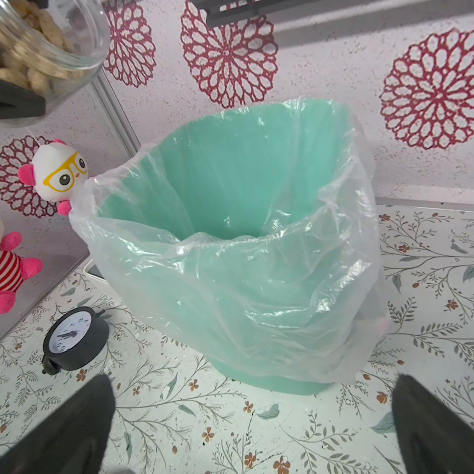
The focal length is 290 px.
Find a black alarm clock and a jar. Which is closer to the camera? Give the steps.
Black alarm clock: at (76, 337), depth ≈ 45.4 cm
Jar: at (42, 48), depth ≈ 17.5 cm
Comparison: 17.5 < 45.4
Closer to the camera: jar
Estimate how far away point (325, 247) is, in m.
0.170
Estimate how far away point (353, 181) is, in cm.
18.5
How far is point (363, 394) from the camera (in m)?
0.330
